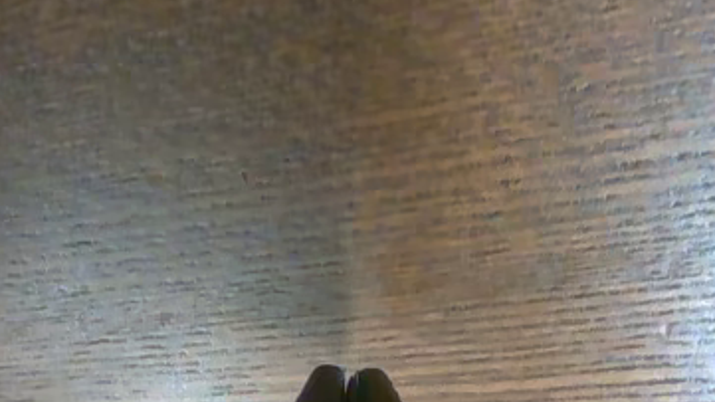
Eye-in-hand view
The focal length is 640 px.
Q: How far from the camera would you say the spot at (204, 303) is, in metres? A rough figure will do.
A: Approx. 0.11 meters.
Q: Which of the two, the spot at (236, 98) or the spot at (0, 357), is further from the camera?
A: The spot at (0, 357).
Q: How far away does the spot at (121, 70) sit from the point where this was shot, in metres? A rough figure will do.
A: Approx. 0.10 meters.
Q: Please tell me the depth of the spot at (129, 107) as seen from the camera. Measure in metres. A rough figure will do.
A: Approx. 0.10 meters.
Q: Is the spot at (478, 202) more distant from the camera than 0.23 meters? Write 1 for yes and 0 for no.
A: 0
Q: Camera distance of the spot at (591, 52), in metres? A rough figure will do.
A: Approx. 0.08 meters.
